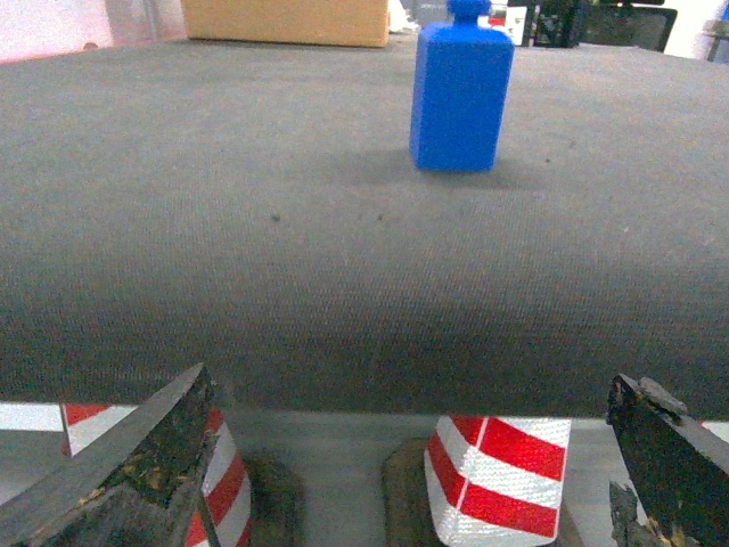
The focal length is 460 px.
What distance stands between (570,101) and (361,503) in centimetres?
76.9

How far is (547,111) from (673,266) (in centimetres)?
30.8

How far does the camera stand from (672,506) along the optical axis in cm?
8.0

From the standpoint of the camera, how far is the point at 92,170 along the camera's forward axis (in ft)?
0.881

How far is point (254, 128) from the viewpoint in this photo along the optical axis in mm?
363

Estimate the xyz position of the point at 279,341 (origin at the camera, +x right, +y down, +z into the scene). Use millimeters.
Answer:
(-38, 22, 185)

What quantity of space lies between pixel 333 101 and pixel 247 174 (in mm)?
232

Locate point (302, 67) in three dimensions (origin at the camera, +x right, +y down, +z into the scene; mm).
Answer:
(-112, -337, 709)

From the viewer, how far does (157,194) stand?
0.240 m

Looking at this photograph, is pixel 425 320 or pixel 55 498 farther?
pixel 425 320

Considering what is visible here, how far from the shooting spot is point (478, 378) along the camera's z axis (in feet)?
0.629

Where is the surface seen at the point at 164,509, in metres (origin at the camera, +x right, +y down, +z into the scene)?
(-0.035, 0.038, 0.077)

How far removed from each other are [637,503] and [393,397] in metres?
0.115

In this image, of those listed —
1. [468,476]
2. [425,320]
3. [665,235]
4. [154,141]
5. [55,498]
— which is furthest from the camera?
[468,476]

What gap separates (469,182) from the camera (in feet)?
0.882

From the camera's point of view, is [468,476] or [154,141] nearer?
[154,141]

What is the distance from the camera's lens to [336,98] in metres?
0.477

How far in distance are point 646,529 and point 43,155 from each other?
1.159 feet

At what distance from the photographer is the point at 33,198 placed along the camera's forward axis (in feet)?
0.757

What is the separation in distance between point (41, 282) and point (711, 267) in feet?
0.920

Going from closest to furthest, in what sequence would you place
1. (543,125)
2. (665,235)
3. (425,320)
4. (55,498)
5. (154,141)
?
(55,498) < (425,320) < (665,235) < (154,141) < (543,125)

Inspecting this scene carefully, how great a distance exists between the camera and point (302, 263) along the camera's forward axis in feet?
0.644

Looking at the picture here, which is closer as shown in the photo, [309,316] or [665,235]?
[309,316]
